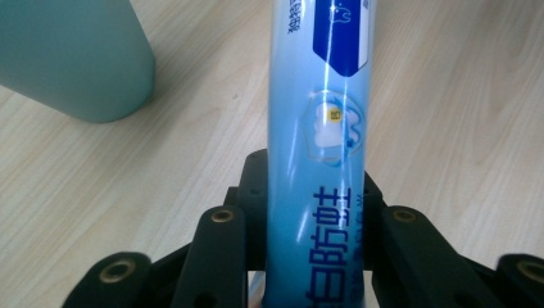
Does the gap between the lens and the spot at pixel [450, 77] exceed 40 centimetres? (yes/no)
no
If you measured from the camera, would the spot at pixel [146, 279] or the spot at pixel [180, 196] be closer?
the spot at pixel [146, 279]
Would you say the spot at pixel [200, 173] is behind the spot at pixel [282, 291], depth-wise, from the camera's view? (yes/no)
yes
